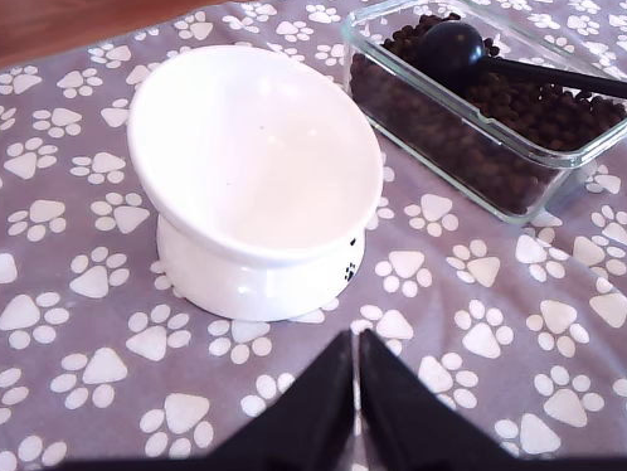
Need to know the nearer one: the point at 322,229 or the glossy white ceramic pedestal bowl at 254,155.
It's the point at 322,229.

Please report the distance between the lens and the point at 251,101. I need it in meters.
It's 0.320 meters away.

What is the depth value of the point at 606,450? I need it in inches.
About 10.5 inches from the camera.

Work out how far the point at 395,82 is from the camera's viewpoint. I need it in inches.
Around 14.4 inches.

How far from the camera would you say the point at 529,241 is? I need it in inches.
The camera is 13.3 inches from the point at 529,241.

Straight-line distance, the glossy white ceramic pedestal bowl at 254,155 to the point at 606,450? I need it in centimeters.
Straight line: 23.2 centimeters.

